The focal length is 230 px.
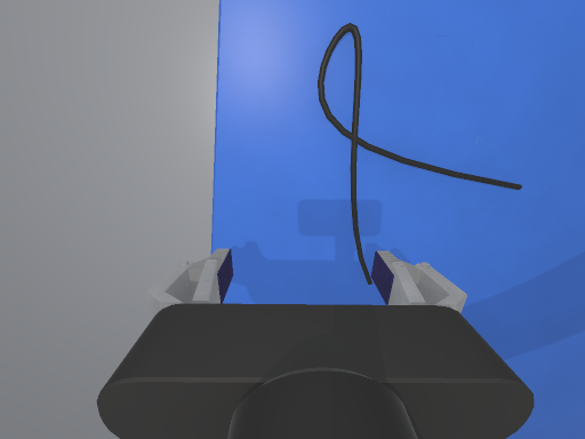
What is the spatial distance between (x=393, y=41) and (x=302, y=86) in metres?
0.068

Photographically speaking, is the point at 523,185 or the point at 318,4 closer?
the point at 318,4

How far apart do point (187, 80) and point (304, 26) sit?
78.8 centimetres

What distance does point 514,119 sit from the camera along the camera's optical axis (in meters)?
0.174

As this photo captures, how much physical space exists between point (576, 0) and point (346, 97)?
15.7 centimetres

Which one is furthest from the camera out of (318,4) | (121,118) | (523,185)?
(121,118)

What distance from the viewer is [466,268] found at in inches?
8.62

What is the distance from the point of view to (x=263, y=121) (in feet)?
0.568

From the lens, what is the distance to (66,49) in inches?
28.91

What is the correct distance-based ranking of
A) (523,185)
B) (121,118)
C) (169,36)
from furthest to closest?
1. (121,118)
2. (169,36)
3. (523,185)

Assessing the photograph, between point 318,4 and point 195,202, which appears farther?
point 195,202

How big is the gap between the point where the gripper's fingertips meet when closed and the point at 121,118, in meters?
0.974

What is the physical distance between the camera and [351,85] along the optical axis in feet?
0.542

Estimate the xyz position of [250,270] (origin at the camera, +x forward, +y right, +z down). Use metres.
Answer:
(0.218, -0.040, 0.049)

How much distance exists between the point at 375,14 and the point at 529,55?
0.114 metres

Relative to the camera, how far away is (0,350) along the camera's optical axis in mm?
1173

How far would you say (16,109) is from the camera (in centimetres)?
79.2

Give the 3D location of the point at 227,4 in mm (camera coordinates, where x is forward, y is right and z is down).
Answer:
(149, -42, -141)

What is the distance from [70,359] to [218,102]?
172.9 centimetres

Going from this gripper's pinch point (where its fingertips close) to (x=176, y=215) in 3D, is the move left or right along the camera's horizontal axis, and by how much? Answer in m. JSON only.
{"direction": "left", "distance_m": 0.481}

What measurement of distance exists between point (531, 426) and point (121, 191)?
1218 mm

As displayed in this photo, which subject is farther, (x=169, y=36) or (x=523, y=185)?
(x=169, y=36)

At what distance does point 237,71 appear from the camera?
0.162 m

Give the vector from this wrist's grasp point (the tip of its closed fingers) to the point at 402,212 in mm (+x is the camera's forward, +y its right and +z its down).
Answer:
(46, 89, -36)

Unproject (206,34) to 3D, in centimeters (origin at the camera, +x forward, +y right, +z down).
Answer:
(72.4, -27.5, -58.7)

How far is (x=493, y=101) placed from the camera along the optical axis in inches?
6.67
